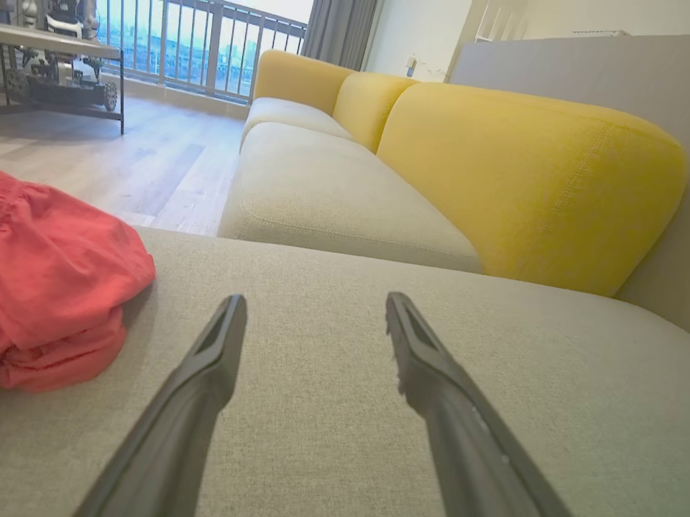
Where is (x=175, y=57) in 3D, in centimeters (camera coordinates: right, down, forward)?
(-169.0, -201.7, 340.4)

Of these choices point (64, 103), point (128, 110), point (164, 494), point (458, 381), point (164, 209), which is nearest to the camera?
point (164, 494)

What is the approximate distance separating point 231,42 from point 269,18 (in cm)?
43.9

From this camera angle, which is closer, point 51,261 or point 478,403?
point 478,403

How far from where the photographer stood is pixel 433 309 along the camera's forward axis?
41.7 centimetres

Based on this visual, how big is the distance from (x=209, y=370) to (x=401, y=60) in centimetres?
280.2

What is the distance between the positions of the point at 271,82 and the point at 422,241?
8.053 feet

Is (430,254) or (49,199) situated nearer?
(49,199)

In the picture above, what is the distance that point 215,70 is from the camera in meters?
3.530

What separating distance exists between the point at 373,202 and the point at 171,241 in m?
0.505

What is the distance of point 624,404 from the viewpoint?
0.361 meters

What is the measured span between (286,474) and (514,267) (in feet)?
2.369

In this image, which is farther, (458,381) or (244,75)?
(244,75)

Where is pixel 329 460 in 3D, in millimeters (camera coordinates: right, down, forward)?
(-10, 132, 221)

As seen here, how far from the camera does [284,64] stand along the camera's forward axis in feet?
8.692

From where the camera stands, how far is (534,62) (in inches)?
51.67

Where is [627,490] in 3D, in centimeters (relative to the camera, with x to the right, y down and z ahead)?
(21.9, 18.0, 27.1)

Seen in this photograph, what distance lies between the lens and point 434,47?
2054mm

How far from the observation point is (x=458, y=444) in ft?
0.212

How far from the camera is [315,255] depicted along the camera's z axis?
1.570 ft

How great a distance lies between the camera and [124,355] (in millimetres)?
243

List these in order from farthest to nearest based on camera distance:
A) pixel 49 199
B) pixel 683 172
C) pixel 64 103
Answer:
pixel 64 103 → pixel 683 172 → pixel 49 199

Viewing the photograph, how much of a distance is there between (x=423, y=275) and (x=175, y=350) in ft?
1.162
